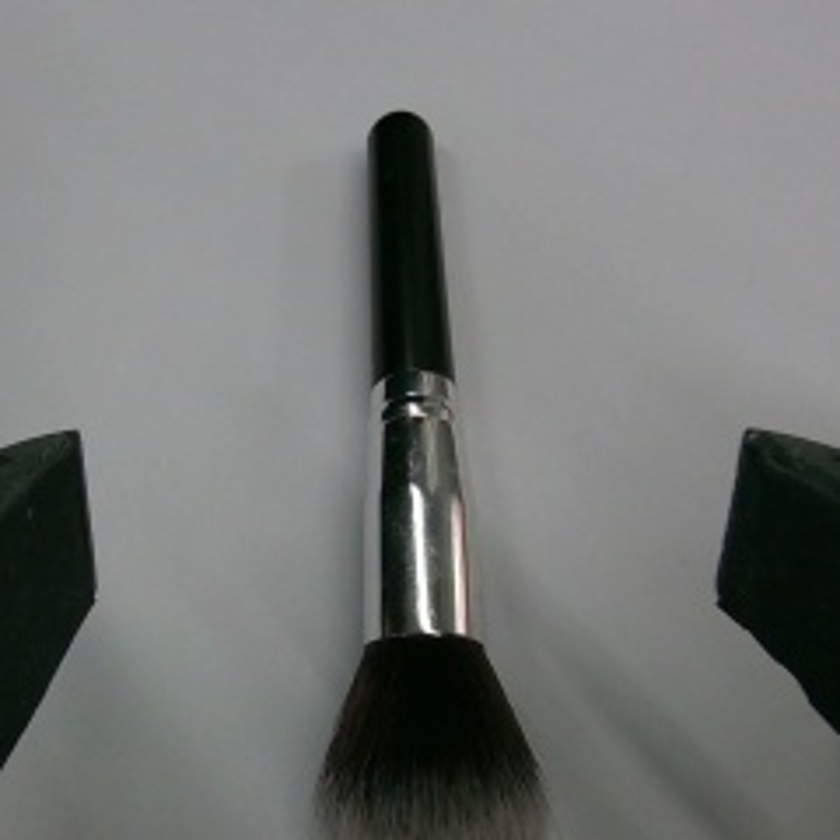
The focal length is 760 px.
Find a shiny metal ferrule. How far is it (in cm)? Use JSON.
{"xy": [418, 593], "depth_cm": 12.3}
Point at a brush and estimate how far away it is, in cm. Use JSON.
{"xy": [428, 778], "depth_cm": 10.6}
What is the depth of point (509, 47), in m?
0.22
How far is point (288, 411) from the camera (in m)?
0.16
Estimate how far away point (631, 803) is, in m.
0.13
